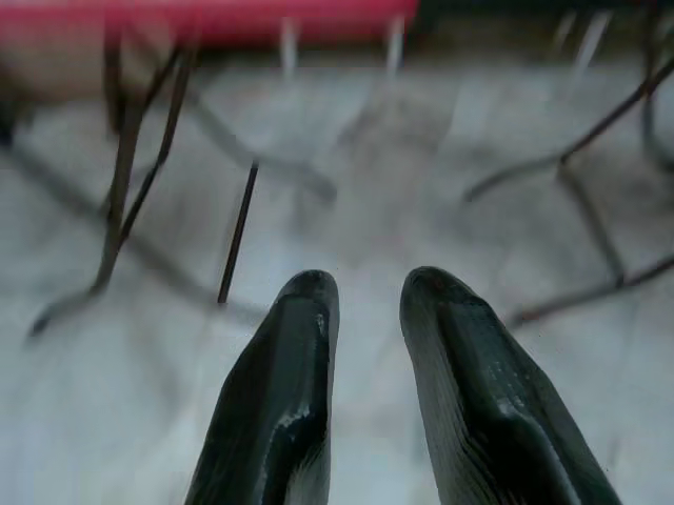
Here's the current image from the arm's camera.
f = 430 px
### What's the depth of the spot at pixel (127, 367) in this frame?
91.7 cm

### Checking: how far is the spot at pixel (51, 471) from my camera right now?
82.5 cm

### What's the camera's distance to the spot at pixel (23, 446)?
84.9 cm

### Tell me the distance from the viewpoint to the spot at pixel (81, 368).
92.0 cm

